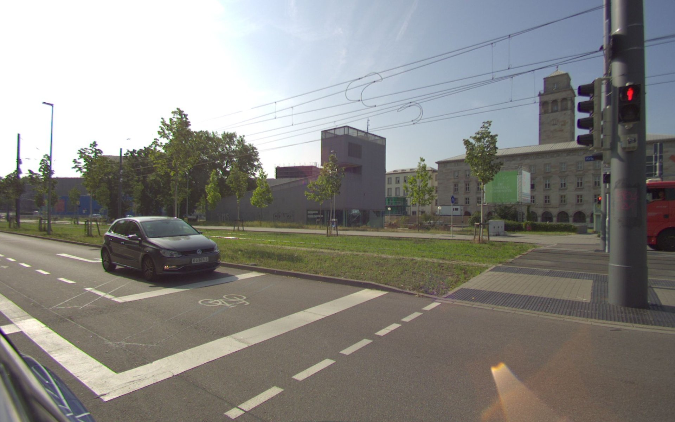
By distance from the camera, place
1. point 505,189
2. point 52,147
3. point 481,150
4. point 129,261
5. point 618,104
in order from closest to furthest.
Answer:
point 618,104 → point 129,261 → point 481,150 → point 52,147 → point 505,189

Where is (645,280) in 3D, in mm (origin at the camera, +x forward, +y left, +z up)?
(5149, -4601, -1003)

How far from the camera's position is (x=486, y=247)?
15255mm

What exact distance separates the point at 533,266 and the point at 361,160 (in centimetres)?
4095

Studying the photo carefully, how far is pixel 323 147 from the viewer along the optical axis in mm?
49332

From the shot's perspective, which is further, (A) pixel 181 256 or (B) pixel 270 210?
(B) pixel 270 210

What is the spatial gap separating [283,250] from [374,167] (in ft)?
131

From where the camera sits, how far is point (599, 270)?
859 centimetres

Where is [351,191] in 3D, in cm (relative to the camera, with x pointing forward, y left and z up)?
(4735, -253, 237)

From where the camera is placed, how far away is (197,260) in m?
8.00

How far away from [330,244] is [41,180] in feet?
85.7

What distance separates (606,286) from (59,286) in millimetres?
11013

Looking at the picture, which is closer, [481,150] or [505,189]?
[481,150]

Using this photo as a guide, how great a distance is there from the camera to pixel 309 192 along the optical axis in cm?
5108

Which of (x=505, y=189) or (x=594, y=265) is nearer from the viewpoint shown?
(x=594, y=265)

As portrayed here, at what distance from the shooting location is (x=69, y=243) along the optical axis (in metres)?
18.1

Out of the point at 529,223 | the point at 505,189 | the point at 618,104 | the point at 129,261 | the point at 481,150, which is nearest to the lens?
the point at 618,104

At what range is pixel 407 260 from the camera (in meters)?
10.1

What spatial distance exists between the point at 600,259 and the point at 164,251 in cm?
1301

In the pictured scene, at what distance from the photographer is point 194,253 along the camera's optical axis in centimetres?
800

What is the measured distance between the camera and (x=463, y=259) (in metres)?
10.7

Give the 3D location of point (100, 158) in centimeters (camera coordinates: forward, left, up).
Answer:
(2179, 1439, 308)

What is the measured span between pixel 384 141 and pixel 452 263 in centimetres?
4563
